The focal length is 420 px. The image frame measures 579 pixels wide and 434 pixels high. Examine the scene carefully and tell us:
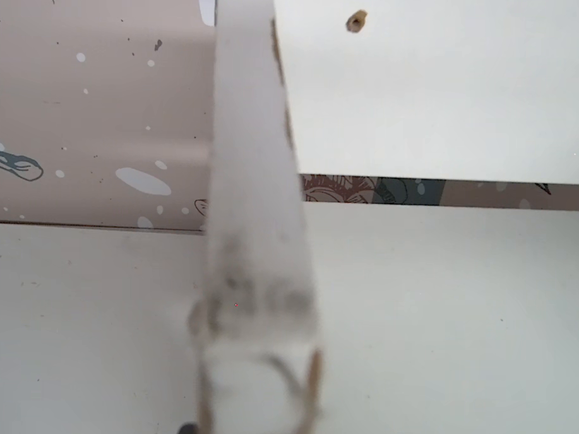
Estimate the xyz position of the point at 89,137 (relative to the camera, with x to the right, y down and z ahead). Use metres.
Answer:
(-0.216, -0.080, 0.432)

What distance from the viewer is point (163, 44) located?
1.250 ft

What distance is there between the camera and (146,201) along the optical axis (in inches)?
19.59

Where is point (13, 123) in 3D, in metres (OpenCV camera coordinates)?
(-0.289, -0.092, 0.409)

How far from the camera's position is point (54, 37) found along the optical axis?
36.0 centimetres

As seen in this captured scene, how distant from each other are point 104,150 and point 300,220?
0.441 metres

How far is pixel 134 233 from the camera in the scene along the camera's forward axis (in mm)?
487

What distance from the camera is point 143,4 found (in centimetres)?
35.5

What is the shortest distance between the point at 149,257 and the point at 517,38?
0.402 m

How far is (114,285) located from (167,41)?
0.790 feet

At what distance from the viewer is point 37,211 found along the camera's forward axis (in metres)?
0.487

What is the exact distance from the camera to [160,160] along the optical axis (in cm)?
46.4

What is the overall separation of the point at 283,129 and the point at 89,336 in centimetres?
40.1

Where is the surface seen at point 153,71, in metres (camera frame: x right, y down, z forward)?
(-0.134, -0.133, 0.396)

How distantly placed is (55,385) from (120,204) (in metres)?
0.206

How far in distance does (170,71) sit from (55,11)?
0.109 meters

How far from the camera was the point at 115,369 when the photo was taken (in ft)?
1.256

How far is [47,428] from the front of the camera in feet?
1.123
